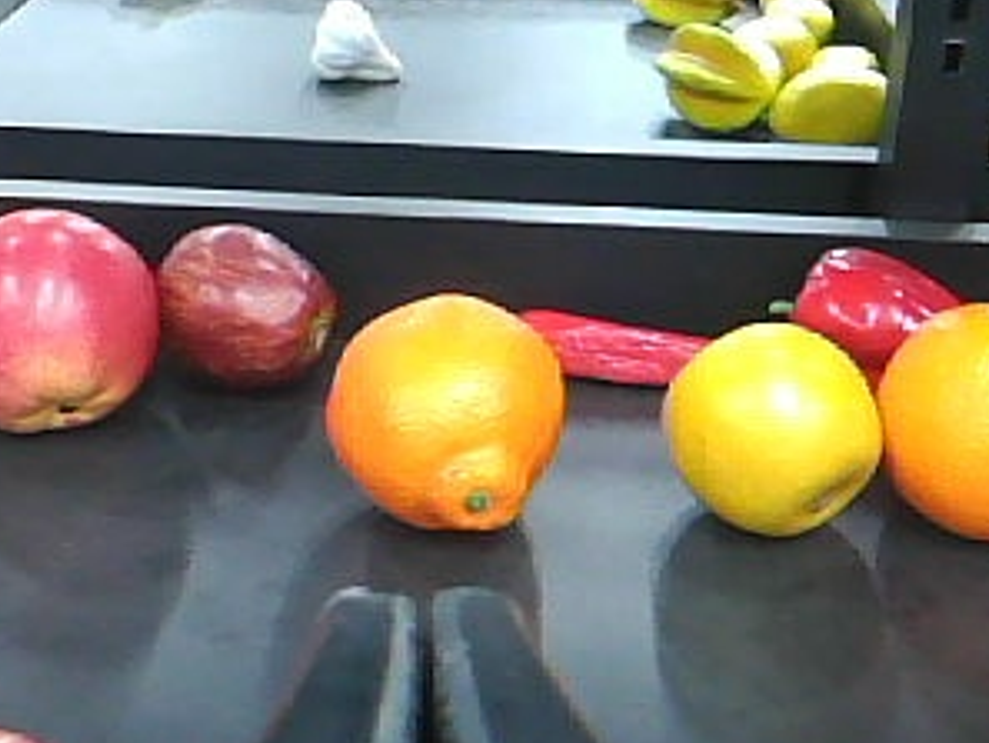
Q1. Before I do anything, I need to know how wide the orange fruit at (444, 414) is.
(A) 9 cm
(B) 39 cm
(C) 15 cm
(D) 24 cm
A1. (A)

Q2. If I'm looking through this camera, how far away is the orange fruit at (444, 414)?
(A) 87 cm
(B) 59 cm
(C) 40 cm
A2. (B)

